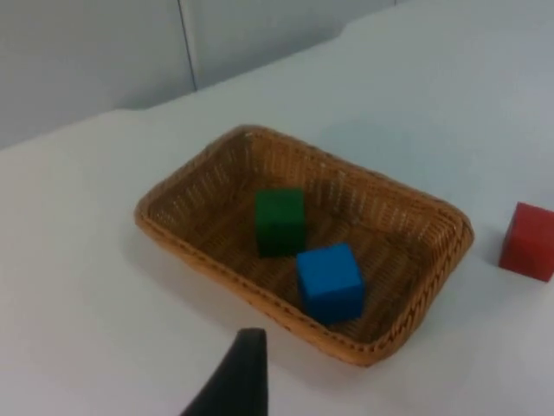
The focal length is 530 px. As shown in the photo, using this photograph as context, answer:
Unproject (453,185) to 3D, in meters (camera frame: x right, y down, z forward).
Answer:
(0.205, -0.039, 0.631)

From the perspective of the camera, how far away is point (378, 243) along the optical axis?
55.7 cm

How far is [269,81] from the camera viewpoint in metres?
0.810

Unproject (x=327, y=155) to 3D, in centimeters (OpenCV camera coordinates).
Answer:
(5.2, -6.8, 58.2)

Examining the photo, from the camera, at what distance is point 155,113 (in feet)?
2.503

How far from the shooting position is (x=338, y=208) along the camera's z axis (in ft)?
1.921

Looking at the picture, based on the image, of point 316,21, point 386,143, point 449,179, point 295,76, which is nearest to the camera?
point 449,179

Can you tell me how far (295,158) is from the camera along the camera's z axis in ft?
1.962

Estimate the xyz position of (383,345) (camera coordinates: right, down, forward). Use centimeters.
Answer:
(8.1, 9.8, 41.2)

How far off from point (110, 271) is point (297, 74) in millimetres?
431

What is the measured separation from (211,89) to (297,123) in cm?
15.8

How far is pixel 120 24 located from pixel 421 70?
0.437 metres

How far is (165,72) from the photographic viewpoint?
2.565 feet

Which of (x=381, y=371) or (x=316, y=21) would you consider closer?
(x=381, y=371)

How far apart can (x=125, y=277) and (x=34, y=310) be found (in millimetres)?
91

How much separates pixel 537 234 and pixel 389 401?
0.214 meters

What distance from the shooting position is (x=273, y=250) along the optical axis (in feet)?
1.782

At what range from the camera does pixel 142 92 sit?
78.0cm

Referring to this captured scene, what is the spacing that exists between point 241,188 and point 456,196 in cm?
25.1

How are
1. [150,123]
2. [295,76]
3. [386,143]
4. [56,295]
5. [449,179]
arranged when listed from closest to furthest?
[56,295], [449,179], [386,143], [150,123], [295,76]

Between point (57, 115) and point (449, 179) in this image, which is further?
point (57, 115)

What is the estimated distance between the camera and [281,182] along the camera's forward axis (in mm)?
623

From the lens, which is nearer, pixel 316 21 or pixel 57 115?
pixel 57 115
